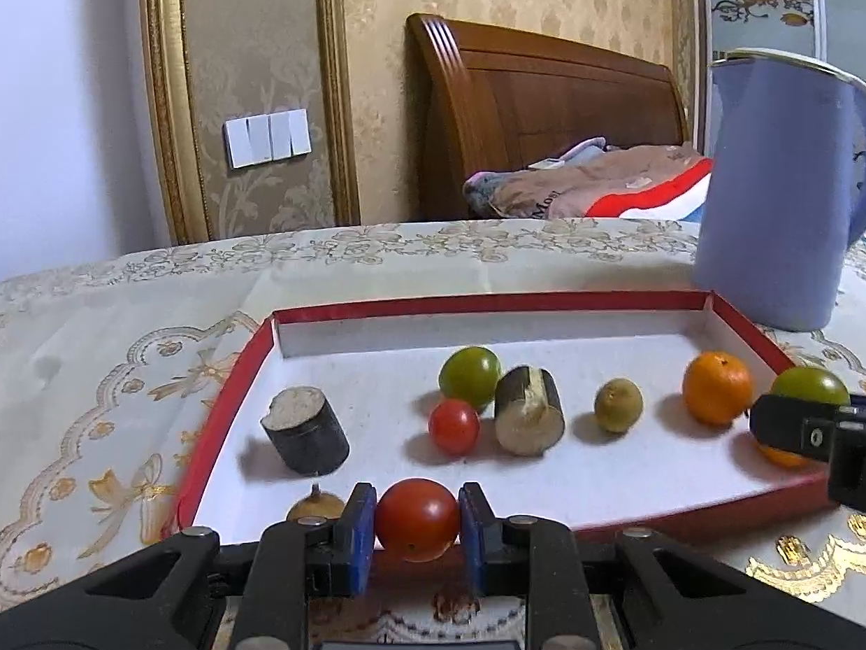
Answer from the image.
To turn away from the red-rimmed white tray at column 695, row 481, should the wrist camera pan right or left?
Left
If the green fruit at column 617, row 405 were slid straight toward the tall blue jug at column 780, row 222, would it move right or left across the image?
Right
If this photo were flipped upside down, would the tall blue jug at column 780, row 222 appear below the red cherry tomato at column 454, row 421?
Yes
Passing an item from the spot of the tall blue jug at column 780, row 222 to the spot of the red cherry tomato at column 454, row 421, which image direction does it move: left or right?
Left
